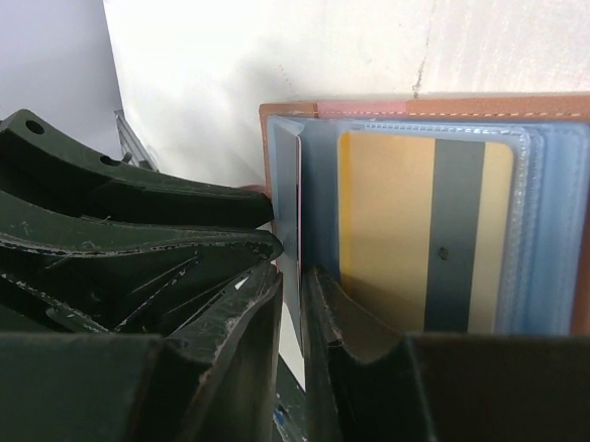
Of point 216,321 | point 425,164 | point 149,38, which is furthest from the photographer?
point 149,38

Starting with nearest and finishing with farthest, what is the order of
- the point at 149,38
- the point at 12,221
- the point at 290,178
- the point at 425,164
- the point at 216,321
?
the point at 216,321 → the point at 425,164 → the point at 12,221 → the point at 290,178 → the point at 149,38

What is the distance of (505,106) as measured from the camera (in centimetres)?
9.2

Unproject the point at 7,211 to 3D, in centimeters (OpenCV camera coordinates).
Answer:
(-9.6, -0.3, 13.2)

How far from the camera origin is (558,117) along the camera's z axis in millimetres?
83

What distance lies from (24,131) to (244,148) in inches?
4.09

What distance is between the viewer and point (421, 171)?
0.110m

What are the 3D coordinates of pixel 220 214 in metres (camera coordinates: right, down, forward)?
(-0.035, -0.003, 0.191)

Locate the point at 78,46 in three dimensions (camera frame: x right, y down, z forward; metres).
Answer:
(-0.335, -0.269, 0.610)

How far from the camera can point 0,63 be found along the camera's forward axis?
0.571m

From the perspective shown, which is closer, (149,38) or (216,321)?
(216,321)

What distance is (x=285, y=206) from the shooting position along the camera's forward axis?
174 millimetres

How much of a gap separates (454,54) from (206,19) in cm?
16.9

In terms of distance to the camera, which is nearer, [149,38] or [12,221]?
[12,221]

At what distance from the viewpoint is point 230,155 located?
24.5 cm

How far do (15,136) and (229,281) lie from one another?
0.338ft

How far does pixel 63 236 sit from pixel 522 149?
14.5 cm

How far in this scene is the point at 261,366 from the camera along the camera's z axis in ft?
0.278

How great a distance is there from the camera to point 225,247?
168 millimetres

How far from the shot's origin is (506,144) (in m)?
0.090

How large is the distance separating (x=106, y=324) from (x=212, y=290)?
0.045m

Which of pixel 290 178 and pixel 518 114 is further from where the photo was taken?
pixel 290 178

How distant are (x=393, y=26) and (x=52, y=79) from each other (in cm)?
66.5
